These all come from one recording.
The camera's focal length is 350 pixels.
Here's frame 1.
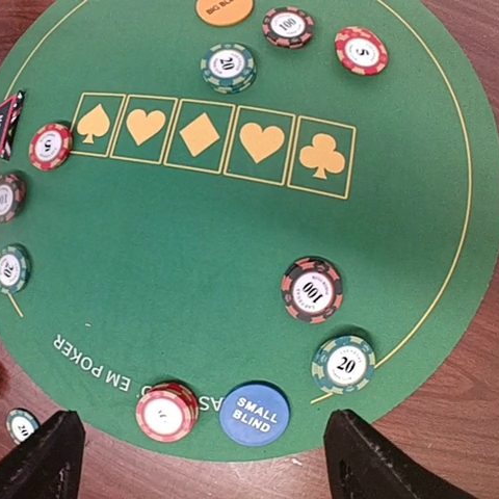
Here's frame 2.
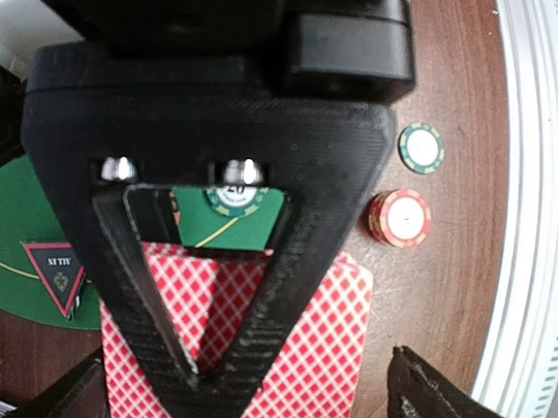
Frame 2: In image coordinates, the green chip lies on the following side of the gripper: right.
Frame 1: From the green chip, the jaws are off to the left as seen in the photo.
